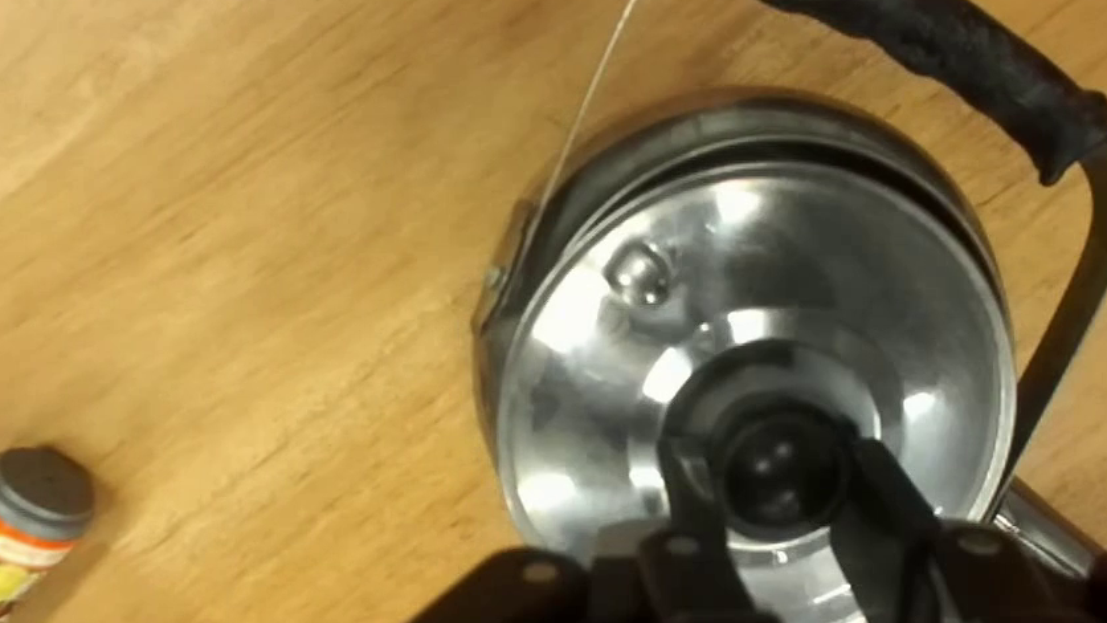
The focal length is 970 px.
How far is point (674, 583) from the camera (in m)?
0.117
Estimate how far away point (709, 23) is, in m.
0.237
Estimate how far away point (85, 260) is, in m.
0.240
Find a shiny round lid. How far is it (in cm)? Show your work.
Pixel: (770, 283)
Endpoints: (501, 376), (1006, 326)
Apparent size = √((1006 - 501)² + (376 - 326)²) = 507 px
True size ≈ 8.9 cm
Depth = focal length · true size / apparent size = 970 · 8.9 / 507 = 17.0 cm
